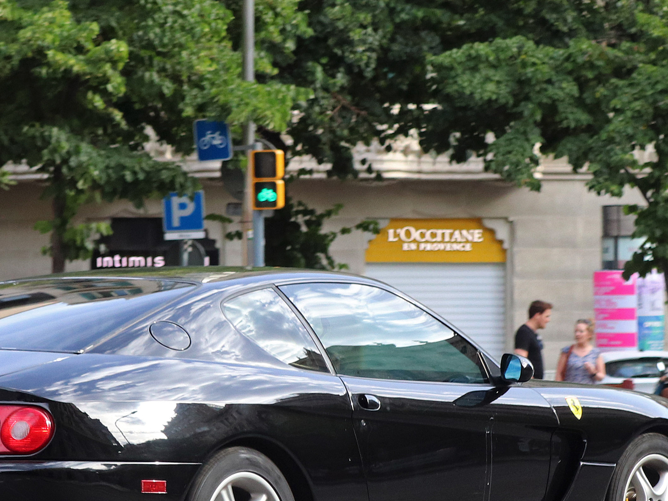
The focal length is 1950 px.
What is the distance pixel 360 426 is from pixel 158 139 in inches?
498

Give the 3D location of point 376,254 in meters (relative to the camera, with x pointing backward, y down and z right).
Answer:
(-33.46, 0.07, 0.73)

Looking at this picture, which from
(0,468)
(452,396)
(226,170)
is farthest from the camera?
(226,170)

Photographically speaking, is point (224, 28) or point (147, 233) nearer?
point (224, 28)

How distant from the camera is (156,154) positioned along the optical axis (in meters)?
24.6

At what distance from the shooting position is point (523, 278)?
33693 mm

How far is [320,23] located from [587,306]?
12.6 meters

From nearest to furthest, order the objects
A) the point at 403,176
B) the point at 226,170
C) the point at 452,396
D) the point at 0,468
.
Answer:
the point at 0,468 → the point at 452,396 → the point at 226,170 → the point at 403,176

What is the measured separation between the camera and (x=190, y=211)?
2090 cm

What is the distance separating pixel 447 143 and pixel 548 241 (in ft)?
35.3

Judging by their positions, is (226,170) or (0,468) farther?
(226,170)

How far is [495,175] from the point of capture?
1290 inches

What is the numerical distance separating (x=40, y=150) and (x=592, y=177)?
23.0 ft

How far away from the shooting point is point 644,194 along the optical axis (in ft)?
75.6

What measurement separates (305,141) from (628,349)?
9660 millimetres

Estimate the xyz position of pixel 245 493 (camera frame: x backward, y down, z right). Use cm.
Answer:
(-669, 84, -30)

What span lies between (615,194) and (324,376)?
1462cm

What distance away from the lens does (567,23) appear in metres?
22.4

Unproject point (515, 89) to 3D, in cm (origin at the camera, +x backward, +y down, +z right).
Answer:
(-2169, -177, 199)

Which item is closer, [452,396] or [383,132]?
[452,396]

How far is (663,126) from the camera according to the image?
21.8 meters

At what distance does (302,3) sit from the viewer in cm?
2260

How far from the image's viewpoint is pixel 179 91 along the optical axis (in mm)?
17975
